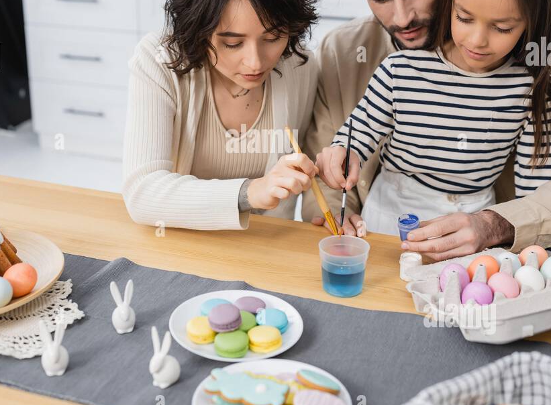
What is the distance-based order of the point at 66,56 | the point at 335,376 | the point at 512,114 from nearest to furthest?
the point at 335,376 → the point at 512,114 → the point at 66,56

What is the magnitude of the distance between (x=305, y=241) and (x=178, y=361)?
453 millimetres

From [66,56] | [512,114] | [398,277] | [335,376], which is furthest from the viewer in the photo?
[66,56]

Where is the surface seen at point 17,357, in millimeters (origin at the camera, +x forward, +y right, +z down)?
(1066, -356, 214)

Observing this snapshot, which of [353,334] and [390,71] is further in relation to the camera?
[390,71]

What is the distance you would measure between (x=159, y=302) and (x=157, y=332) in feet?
0.40

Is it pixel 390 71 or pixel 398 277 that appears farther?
pixel 390 71

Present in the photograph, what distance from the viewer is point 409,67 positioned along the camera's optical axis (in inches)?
65.0

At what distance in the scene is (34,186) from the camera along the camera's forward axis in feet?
5.52

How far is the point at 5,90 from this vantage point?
160 inches

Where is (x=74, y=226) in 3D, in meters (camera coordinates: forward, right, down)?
(1.50, -0.39, 0.05)

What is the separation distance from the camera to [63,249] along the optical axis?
140 cm

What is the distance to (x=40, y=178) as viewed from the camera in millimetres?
3670

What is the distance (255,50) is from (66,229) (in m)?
0.51

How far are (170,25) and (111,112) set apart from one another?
226 centimetres

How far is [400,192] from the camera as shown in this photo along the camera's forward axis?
68.9 inches

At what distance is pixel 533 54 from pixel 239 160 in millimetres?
681

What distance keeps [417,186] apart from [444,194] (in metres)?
0.06

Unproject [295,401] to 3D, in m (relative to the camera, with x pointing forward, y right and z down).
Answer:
(0.94, 0.02, 0.24)

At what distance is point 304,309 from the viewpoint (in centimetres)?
121

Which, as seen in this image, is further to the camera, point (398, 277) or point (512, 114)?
point (512, 114)

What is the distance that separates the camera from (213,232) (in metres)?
1.50

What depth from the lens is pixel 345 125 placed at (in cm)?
164
